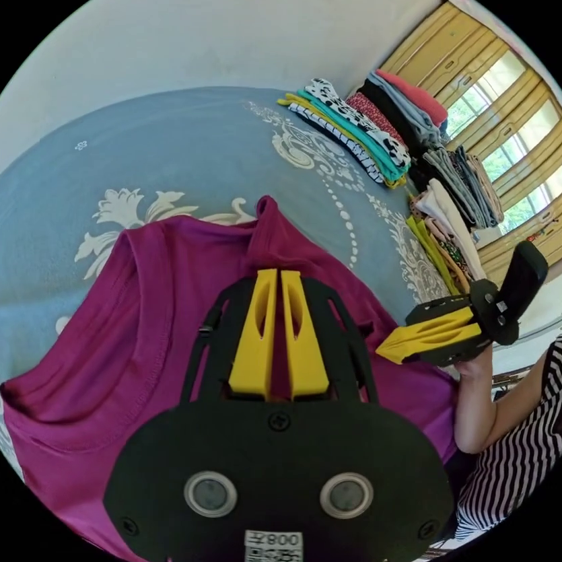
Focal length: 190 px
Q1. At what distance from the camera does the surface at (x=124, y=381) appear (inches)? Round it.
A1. Somewhere near 4 inches.

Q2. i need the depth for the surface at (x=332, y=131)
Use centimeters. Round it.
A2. It's about 42 centimeters away.

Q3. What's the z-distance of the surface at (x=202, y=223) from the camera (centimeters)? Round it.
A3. Roughly 17 centimeters from the viewpoint.

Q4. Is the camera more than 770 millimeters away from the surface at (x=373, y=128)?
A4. no

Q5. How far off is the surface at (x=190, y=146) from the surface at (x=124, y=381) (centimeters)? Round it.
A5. 32 centimeters or so.

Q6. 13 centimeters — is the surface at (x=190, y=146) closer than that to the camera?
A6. no

